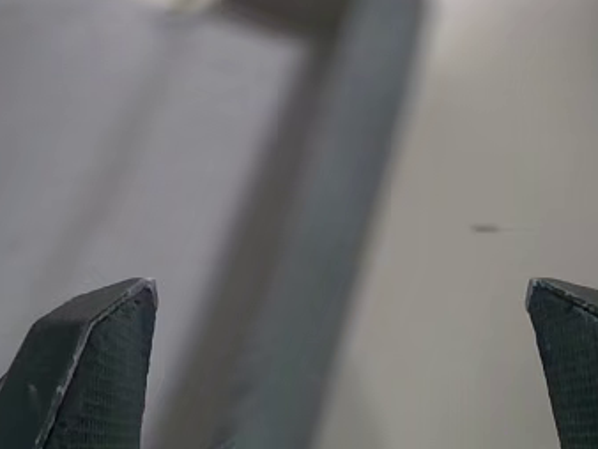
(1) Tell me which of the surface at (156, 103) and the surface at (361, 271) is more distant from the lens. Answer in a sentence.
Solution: The surface at (156, 103) is deeper.
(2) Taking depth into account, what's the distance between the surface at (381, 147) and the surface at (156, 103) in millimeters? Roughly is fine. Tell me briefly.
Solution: Around 65 mm.
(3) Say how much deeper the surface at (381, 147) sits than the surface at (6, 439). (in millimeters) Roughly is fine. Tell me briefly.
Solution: Close to 110 mm.
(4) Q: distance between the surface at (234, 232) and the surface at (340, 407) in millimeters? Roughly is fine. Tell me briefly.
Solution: About 52 mm, straight-line.
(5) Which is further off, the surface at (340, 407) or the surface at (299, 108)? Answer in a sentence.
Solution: The surface at (299, 108) is the farther one.
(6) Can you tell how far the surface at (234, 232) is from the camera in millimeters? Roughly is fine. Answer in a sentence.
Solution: It's 169 mm away.
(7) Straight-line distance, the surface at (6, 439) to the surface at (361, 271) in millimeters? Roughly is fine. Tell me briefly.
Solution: Approximately 108 mm.
